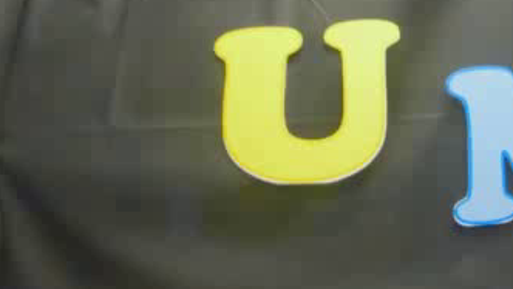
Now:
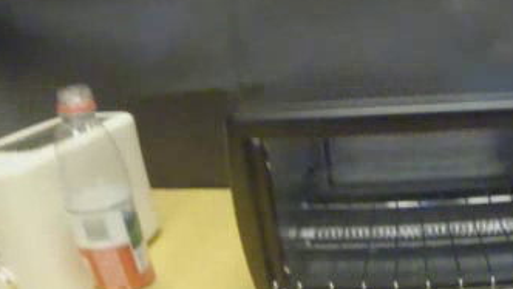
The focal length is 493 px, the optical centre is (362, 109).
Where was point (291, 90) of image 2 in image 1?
out of view
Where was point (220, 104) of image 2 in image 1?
out of view
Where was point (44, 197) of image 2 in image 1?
out of view
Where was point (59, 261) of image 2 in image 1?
out of view
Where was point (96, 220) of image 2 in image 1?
out of view
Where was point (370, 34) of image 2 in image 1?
out of view
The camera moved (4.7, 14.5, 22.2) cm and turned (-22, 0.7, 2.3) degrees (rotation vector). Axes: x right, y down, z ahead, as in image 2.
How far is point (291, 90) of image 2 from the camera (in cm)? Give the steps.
Same point in image 1: out of view, so can't triangulate
Depth ~ 68.2 cm
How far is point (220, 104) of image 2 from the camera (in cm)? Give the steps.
Same point in image 1: out of view, so can't triangulate
Depth ~ 68.9 cm
